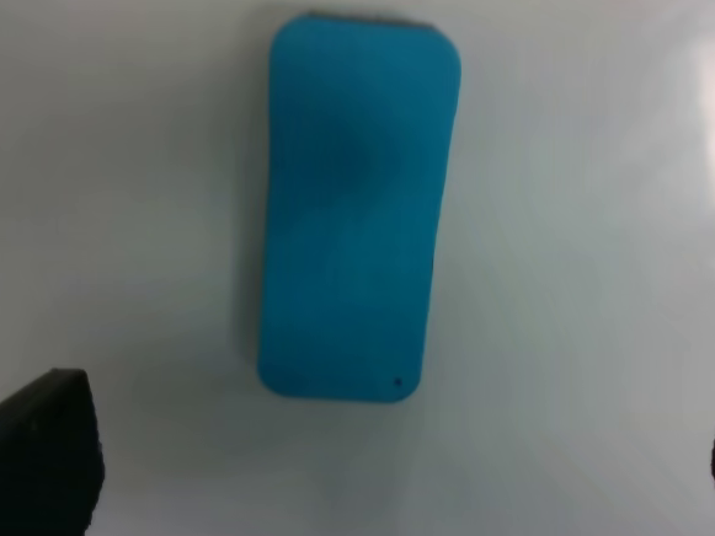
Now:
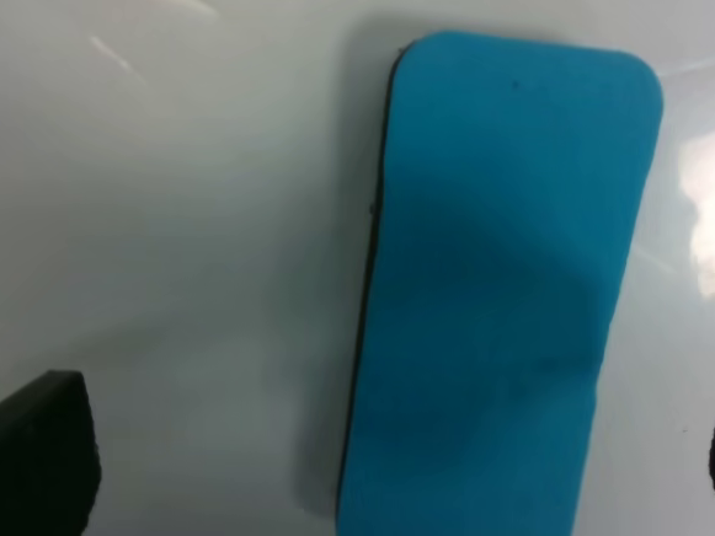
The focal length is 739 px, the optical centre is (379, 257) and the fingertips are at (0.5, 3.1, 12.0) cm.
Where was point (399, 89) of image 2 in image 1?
[276, 61]
